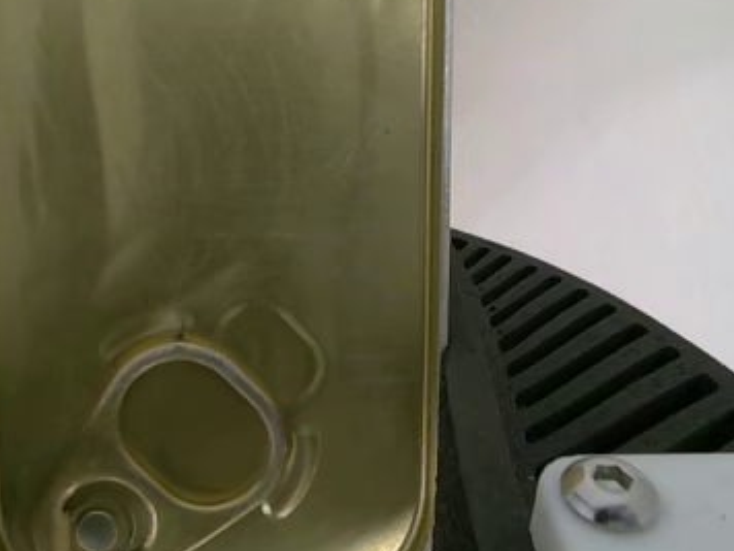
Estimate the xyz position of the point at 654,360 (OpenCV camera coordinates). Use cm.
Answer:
(3.0, 0.9, 8.9)

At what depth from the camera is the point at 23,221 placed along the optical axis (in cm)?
8.4

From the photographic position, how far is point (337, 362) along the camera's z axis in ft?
0.301

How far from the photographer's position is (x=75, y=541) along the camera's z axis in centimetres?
8.9

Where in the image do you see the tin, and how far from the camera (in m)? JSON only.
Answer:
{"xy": [209, 75], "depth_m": 0.085}

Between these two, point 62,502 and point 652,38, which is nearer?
point 62,502

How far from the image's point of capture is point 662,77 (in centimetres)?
18.9

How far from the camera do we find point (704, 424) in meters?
0.080

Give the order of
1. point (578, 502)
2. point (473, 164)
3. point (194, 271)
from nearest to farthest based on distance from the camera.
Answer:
point (578, 502) → point (194, 271) → point (473, 164)

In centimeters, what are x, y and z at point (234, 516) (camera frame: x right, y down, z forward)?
(-1.5, 2.7, 9.2)

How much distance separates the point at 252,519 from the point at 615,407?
0.041 metres

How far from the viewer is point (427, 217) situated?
9.1cm

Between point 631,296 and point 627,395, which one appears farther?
point 631,296

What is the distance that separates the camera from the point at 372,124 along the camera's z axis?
89 millimetres

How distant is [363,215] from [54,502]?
0.153 feet

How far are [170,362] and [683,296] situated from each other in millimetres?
144

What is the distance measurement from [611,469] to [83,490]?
0.055 m

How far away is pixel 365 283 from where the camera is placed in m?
0.091
